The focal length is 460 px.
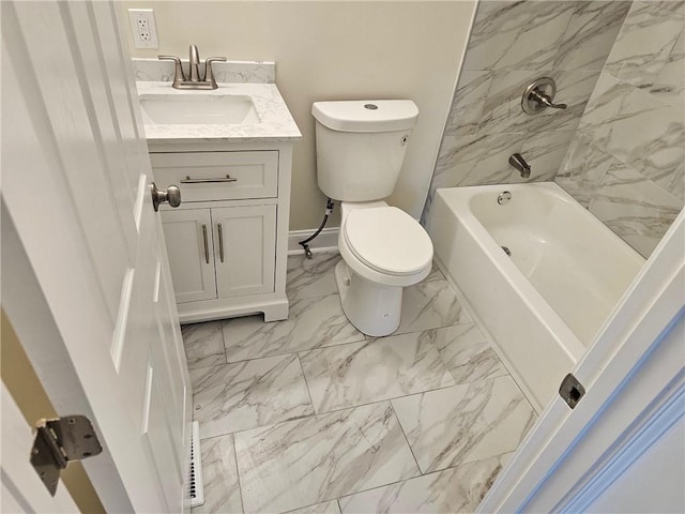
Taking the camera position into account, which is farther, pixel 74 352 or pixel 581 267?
pixel 581 267

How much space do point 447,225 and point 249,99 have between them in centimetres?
109

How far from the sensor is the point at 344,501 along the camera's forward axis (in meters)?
1.38

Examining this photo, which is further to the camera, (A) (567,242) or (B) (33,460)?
(A) (567,242)

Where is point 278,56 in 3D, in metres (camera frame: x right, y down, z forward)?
(-0.24, -0.75, 1.71)

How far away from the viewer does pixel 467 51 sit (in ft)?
6.11

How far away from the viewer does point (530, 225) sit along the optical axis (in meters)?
2.41

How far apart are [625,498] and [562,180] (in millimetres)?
1969

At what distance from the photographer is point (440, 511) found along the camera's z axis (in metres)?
1.39

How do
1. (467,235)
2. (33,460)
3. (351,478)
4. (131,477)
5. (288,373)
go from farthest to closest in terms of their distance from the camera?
1. (467,235)
2. (288,373)
3. (351,478)
4. (131,477)
5. (33,460)

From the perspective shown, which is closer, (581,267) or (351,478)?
(351,478)

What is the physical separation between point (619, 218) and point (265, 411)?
176 centimetres

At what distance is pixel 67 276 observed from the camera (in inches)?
16.1

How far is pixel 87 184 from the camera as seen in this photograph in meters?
0.50

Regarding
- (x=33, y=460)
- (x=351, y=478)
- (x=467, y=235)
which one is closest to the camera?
(x=33, y=460)

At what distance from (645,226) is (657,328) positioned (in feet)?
5.52

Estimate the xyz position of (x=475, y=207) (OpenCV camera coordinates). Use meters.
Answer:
(0.67, -0.25, 2.30)

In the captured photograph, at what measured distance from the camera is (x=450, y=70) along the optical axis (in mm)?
1918

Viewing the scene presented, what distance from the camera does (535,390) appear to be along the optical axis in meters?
1.70

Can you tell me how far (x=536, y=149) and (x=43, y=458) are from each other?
235 cm

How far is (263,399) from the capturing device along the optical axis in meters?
1.63

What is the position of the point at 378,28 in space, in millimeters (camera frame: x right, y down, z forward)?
(136, -866, 1735)

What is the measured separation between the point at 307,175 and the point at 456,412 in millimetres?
1152
